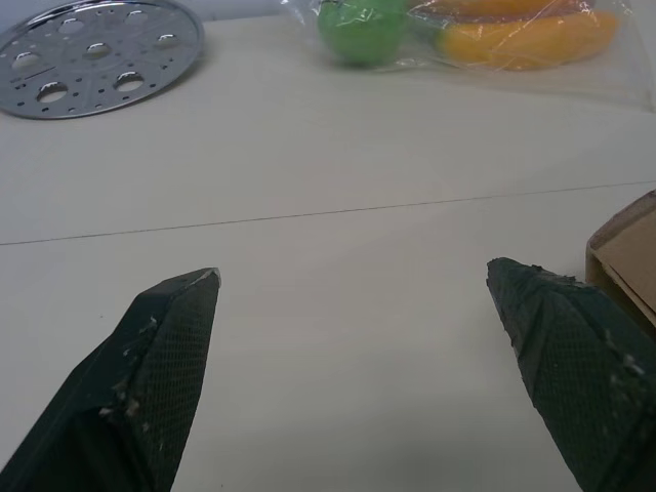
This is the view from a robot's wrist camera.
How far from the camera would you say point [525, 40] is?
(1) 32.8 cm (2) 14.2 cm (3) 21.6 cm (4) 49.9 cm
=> (1) 32.8 cm
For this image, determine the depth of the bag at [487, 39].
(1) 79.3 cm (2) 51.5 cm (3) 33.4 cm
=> (3) 33.4 cm
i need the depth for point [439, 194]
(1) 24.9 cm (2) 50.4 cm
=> (1) 24.9 cm
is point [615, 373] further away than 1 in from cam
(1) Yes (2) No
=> (1) Yes
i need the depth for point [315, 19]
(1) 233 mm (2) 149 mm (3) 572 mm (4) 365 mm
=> (4) 365 mm
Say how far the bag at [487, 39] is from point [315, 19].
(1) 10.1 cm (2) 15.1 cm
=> (2) 15.1 cm
